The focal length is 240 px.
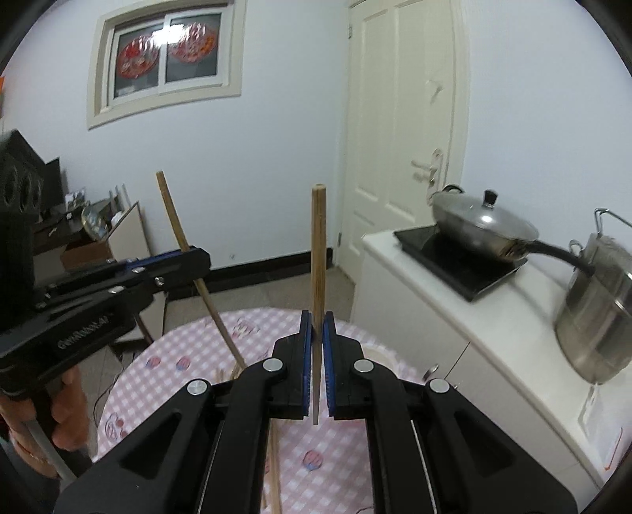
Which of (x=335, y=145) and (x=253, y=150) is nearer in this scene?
(x=253, y=150)

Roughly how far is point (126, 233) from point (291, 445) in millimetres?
1227

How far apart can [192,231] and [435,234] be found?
1.462 meters

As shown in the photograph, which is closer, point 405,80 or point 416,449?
point 416,449

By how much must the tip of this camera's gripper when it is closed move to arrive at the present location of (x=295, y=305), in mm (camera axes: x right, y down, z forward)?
(-128, 270, 1429)

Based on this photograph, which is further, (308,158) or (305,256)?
(305,256)

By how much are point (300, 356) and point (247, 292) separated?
1.653 m

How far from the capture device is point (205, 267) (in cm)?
14.5

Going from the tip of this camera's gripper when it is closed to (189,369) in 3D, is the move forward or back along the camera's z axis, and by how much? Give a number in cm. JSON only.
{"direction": "forward", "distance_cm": 22.8}

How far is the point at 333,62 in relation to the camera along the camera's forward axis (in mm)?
1255

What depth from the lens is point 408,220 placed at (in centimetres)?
114.6

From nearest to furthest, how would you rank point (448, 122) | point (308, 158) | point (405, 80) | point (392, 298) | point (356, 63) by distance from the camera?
point (392, 298) < point (448, 122) < point (405, 80) < point (356, 63) < point (308, 158)

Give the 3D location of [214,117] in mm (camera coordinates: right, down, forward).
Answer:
(-604, -845, 1209)

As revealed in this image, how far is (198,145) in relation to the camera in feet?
4.113

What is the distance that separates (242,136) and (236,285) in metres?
1.034

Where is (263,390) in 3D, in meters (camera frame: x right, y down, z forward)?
(-0.016, 0.041, 0.066)

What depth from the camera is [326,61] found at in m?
1.239

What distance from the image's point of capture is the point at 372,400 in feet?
0.213

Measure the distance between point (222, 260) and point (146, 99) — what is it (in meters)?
1.256

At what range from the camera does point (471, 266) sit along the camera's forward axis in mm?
479

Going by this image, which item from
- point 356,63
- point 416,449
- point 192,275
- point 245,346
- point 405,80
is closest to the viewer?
point 416,449

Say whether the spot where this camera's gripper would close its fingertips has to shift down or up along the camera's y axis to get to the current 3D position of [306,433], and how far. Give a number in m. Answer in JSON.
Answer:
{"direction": "down", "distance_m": 0.212}

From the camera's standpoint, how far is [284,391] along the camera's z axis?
71 mm

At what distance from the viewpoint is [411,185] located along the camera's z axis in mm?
1070

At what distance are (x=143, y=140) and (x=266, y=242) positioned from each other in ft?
3.713

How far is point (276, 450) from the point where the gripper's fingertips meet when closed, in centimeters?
26.0

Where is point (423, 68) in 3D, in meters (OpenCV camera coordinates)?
(0.483, -0.844, 0.762)
